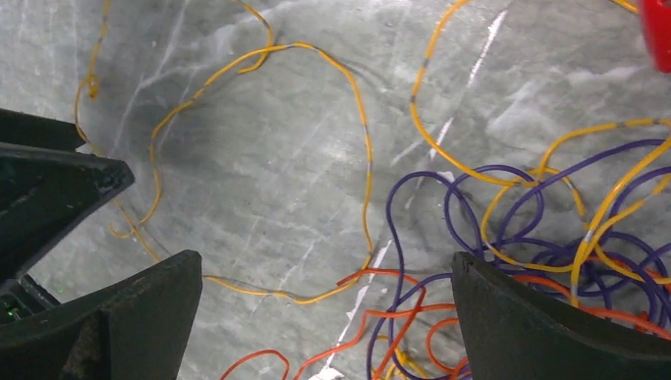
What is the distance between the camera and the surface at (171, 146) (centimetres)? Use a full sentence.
The camera is separated from the surface at (171, 146) by 23.8 cm.
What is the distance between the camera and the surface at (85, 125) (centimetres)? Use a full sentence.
The camera is separated from the surface at (85, 125) by 27.1 cm.
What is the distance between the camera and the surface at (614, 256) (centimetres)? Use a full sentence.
The camera is separated from the surface at (614, 256) by 14.3 cm.
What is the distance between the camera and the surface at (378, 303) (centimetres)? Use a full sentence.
The camera is separated from the surface at (378, 303) by 19.8 cm.
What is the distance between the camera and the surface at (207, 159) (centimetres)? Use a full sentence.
The camera is separated from the surface at (207, 159) by 22.7 cm.
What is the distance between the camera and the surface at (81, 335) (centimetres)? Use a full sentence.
The camera is separated from the surface at (81, 335) by 8.0 cm.
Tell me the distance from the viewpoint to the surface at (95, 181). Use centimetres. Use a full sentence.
The z-distance from the camera to the surface at (95, 181) is 19.3 cm.
